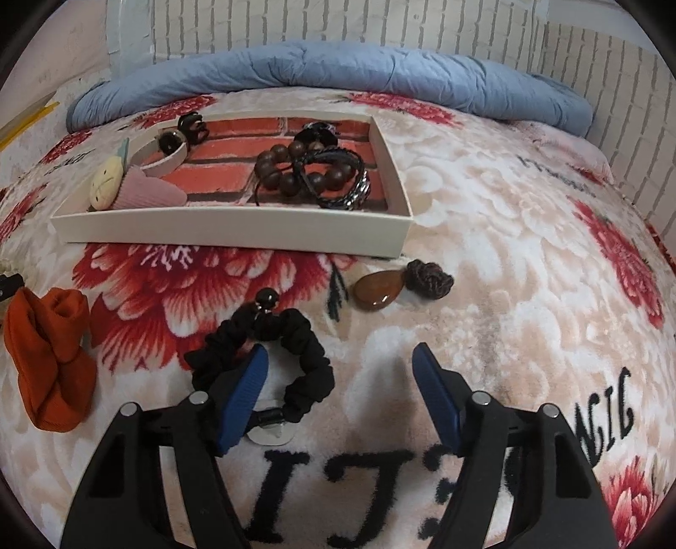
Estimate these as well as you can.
amber teardrop pendant (x, y): (376, 292)
point (412, 208) observed depth: 21.1cm
point (279, 137) depth estimate: 29.4cm
shallow white tray pixel: (233, 232)
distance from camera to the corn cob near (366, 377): Not in view
